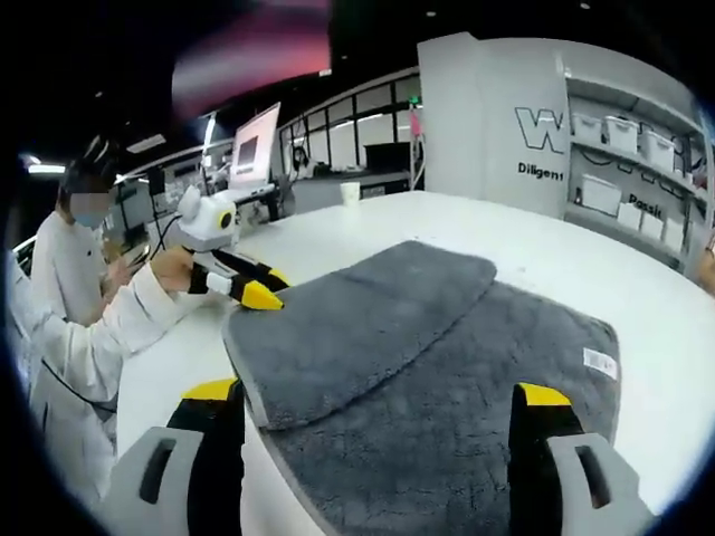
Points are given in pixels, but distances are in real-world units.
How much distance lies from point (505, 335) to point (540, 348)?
0.141ft

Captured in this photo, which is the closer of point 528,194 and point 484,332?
point 484,332

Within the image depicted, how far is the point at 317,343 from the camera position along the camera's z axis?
0.213 meters

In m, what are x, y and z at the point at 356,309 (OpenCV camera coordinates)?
(-0.014, 0.035, 0.259)

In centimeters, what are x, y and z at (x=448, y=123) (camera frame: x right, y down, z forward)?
(90.5, -179.0, 219.8)

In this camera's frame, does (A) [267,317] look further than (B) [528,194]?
No

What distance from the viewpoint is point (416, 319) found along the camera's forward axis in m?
0.245

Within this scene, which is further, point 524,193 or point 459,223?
point 524,193

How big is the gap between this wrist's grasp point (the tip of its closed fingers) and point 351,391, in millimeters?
66

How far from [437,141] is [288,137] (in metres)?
5.232

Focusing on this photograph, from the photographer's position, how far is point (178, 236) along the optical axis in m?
0.225

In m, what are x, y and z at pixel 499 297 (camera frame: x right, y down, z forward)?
(0.170, 0.025, 0.276)

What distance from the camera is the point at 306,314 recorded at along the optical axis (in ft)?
0.826

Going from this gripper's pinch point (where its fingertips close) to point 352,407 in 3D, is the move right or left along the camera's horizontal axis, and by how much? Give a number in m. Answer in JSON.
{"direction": "left", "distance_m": 0.025}

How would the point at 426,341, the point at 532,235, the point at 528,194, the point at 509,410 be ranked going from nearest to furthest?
the point at 509,410 < the point at 426,341 < the point at 532,235 < the point at 528,194

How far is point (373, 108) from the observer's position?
3.508 metres

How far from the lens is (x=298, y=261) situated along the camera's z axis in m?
0.420

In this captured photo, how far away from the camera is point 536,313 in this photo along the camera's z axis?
9.37 inches

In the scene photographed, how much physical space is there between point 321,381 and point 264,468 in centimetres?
8.8

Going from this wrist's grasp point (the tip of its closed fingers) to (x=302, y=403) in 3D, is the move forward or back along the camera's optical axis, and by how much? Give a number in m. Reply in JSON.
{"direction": "forward", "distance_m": 0.031}

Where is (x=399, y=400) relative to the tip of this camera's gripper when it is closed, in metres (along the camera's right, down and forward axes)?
(0.012, 0.041, 0.040)

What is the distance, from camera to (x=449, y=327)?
0.782 feet

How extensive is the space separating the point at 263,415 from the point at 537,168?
2.729 metres

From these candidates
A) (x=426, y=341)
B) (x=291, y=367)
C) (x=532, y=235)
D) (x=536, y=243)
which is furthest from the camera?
(x=532, y=235)

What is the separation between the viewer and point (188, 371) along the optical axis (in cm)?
18.7

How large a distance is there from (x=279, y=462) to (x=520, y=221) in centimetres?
79.5

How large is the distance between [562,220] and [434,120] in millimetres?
1829
